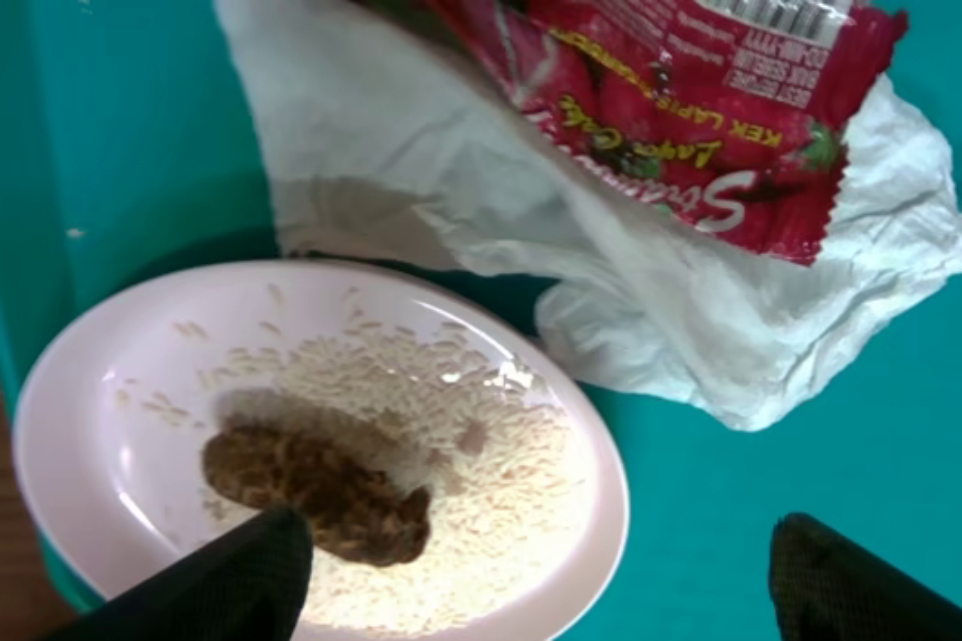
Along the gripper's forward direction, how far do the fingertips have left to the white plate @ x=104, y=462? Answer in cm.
About 8.2 centimeters.

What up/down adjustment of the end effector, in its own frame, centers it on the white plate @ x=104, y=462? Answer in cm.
Down by 5.2 centimeters.

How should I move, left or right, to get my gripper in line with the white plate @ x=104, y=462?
Left.

